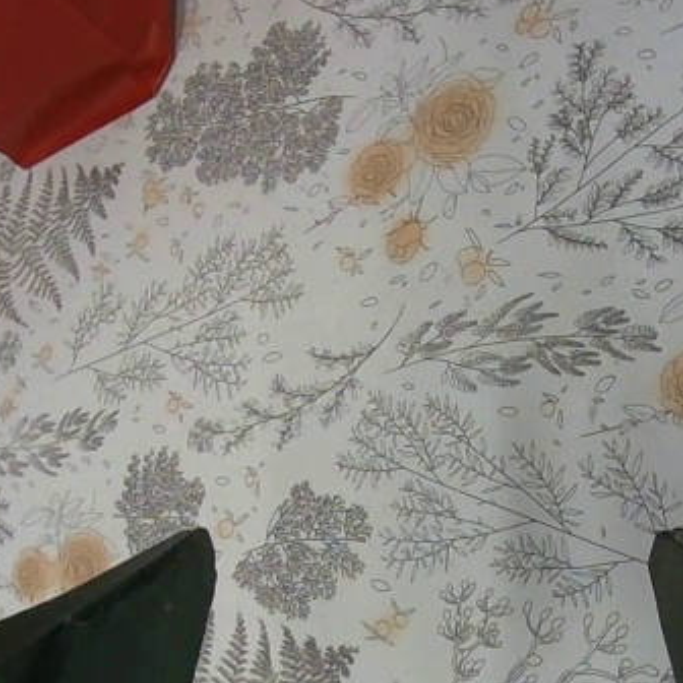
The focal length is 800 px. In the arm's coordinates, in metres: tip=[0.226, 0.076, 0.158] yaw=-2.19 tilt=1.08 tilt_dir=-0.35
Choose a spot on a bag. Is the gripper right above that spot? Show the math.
Bag: pixel (29, 47)
Spot straight below the gripper: (634, 555)
Gap right in the picture ≈ -0.278 m
Gap up in the picture ≈ 0.255 m
Picture right, in the arm's axes = (cos(yaw), sin(yaw)) = (cos(-2.19), sin(-2.19)) = (-0.580, -0.814)
Picture up, in the arm's axes = (-sin(yaw), cos(yaw)) = (0.814, -0.580)
Move = gap right × picture right + gap up × picture up = -0.278 × (-0.580, -0.814) + 0.255 × (0.814, -0.580) = (0.369, 0.078) m
Target = tip + move = (0.226, 0.076) + (0.369, 0.078) = (0.595, 0.154) m
Length of the move = √(0.369² + 0.078²) = 0.377 m
Lined up (within 0.02 m)? 0.377 ≥ 0.02, so no
